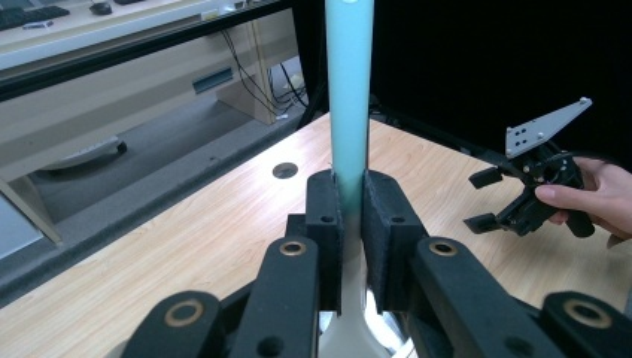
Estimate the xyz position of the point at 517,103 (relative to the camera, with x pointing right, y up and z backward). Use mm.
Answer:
(572, 215, -912)

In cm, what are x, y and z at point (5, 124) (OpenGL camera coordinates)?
(-103.1, 18.1, -106.6)

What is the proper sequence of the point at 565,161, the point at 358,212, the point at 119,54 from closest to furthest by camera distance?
the point at 358,212 < the point at 565,161 < the point at 119,54

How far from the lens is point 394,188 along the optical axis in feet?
0.31

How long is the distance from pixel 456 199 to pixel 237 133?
1500 millimetres

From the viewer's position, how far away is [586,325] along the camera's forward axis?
0.168ft

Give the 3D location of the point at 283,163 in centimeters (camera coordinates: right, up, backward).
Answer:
(-6.4, 3.1, -64.0)

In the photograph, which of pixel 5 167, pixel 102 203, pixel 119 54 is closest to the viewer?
pixel 119 54

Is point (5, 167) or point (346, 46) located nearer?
point (346, 46)

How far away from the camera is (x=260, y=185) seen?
59.4 cm

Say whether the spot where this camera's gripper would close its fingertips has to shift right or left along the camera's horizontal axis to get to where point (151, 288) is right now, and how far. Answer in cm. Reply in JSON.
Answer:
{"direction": "left", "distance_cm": 24.0}

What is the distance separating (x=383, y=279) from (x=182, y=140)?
1.91 metres

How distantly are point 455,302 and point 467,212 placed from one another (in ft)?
1.63

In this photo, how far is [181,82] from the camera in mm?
1430

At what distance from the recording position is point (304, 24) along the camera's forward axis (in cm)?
143.1

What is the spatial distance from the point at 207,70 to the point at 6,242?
1.01 meters

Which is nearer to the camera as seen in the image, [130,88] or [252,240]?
[252,240]

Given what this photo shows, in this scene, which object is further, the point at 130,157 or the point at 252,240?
the point at 130,157

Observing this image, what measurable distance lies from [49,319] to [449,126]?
1.14 m

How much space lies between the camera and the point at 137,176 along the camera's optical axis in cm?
160.6

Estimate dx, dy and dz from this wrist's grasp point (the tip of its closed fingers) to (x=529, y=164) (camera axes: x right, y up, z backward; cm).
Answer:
(22.2, 2.3, -23.4)

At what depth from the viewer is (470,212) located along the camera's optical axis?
0.50m

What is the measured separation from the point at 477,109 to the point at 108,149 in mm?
1734

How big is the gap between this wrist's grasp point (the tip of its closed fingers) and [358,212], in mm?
7

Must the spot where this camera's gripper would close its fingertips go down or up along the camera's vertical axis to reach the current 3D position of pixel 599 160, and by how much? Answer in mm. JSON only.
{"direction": "up", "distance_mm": 28}

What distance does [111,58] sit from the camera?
0.93 meters

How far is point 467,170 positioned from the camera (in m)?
0.57
